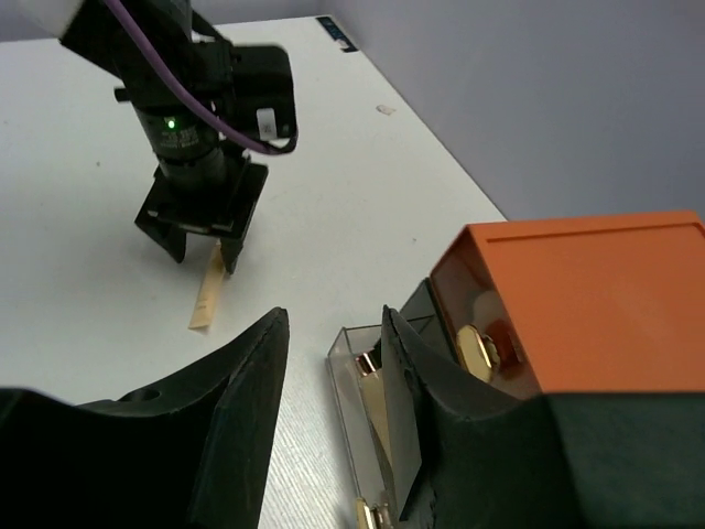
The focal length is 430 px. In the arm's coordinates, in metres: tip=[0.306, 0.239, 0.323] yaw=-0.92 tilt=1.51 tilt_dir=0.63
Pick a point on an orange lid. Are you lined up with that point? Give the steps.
Orange lid: at (603, 292)
Spot straight below the gripper: (256, 477)
Gap right in the image ≈ 0.202 m
Gap up in the image ≈ 0.086 m
Image right, in the arm's axes = (cos(yaw), sin(yaw)) = (cos(-0.92), sin(-0.92)) = (0.606, -0.796)
Image up, in the arm's axes = (-sin(yaw), cos(yaw)) = (0.796, 0.606)
Move = gap right · image right + gap up · image up = 0.202 · (0.606, -0.796) + 0.086 · (0.796, 0.606) = (0.191, -0.109) m
Goal = tip + move = (0.306, 0.239) + (0.191, -0.109) = (0.497, 0.130) m
Distance to move = √(0.191² + (-0.109)²) = 0.220 m
Lined up (within 0.02 m)? 0.220 ≥ 0.02, so no
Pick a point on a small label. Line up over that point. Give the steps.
Small label: at (266, 115)
Spot straight below the gripper: (256, 477)
Gap right in the image ≈ -0.040 m (as if seen from straight overhead; perspective puts the point's pixel right of the landing spot)
Gap up in the image ≈ 0.214 m
Image right, in the arm's axes = (cos(yaw), sin(yaw)) = (cos(-0.92), sin(-0.92)) = (0.606, -0.796)
Image up, in the arm's axes = (-sin(yaw), cos(yaw)) = (0.796, 0.606)
Move = gap right · image right + gap up · image up = -0.040 · (0.606, -0.796) + 0.214 · (0.796, 0.606) = (0.146, 0.162) m
Goal = tip + move = (0.306, 0.239) + (0.146, 0.162) = (0.452, 0.401) m
Distance to move = √(0.146² + 0.162²) = 0.218 m
Lined up to begin with (within 0.02 m)? 0.218 ≥ 0.02, so no
